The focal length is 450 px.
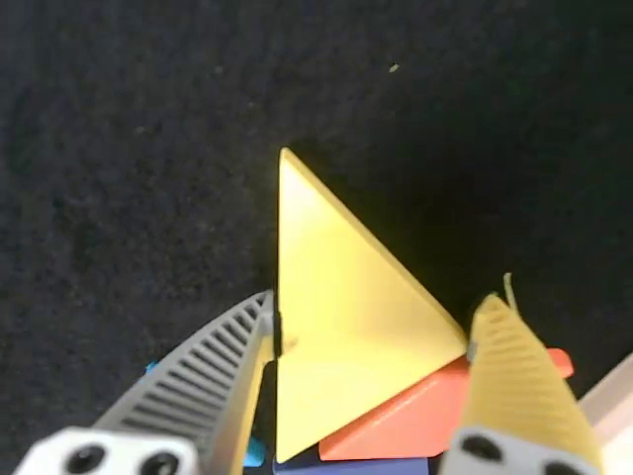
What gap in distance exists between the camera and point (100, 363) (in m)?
0.126

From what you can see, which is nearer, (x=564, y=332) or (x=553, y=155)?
(x=553, y=155)

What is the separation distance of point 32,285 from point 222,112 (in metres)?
0.067

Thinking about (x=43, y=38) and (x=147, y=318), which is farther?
(x=147, y=318)

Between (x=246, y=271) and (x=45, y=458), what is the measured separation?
2.09 inches

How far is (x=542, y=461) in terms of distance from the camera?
70 millimetres

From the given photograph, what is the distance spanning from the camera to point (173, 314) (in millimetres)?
116

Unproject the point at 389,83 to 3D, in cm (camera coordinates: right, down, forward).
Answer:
(1.6, -2.9, 8.8)

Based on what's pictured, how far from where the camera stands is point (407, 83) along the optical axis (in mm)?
88

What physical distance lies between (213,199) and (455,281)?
0.064 metres

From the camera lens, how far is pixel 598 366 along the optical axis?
133 millimetres

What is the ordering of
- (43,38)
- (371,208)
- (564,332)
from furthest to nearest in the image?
(564,332) → (371,208) → (43,38)

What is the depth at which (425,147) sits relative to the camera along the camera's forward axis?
0.096m

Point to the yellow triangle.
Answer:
[336,287]

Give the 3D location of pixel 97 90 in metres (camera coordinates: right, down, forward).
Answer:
(-0.040, -0.027, 0.086)

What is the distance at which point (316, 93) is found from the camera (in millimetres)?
88

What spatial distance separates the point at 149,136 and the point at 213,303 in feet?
0.146

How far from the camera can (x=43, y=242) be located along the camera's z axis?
10.4 centimetres
